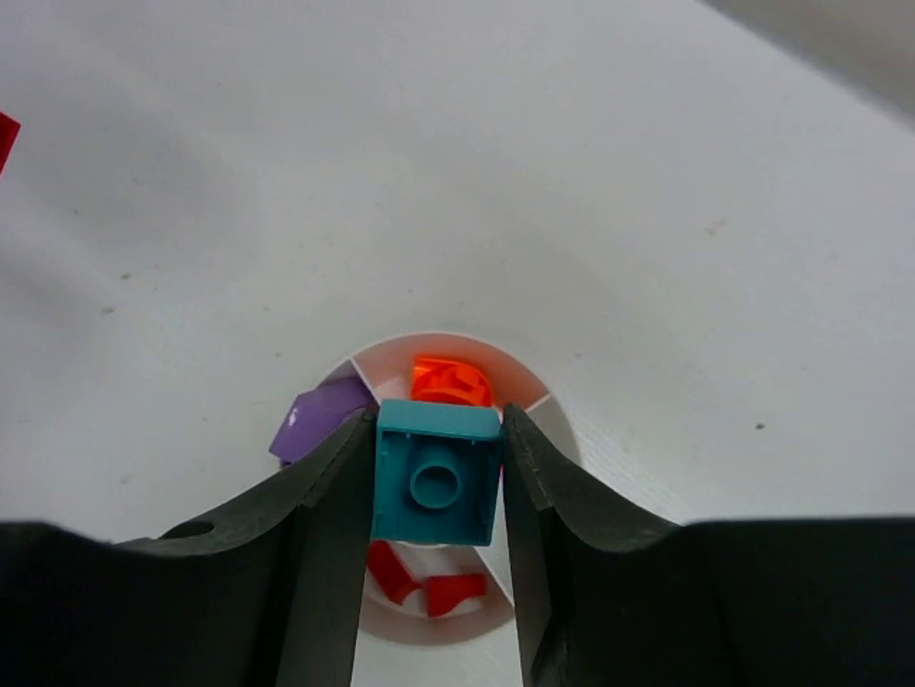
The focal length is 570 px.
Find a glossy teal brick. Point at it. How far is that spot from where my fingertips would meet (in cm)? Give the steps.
Where the fingertips would meet: at (440, 420), depth ≈ 14.9 cm
Glossy teal brick: at (436, 450), depth ≈ 13.9 cm
Ahead = object depth - fingertip depth = 13.9 - 14.9 = -1.0 cm
Right of the fingertips ≈ -0.1 cm
Down from the fingertips ≈ 0.6 cm
Distance = √(ahead² + right² + down²) = √((-1.0)² + (-0.1)² + 0.6²) = 1.2 cm
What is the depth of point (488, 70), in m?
0.456
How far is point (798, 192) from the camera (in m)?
0.423
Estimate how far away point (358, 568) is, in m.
0.115
